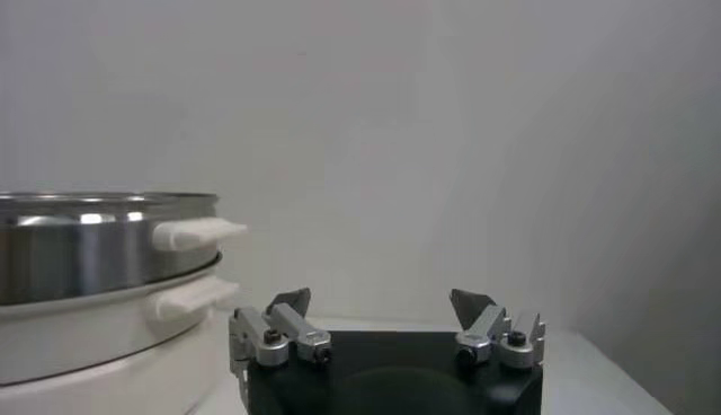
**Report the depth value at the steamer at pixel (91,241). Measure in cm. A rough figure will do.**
Roughly 28 cm

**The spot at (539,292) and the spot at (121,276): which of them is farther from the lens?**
The spot at (539,292)

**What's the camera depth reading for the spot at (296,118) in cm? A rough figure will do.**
Roughly 66 cm

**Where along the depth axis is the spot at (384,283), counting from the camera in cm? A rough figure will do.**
Roughly 67 cm

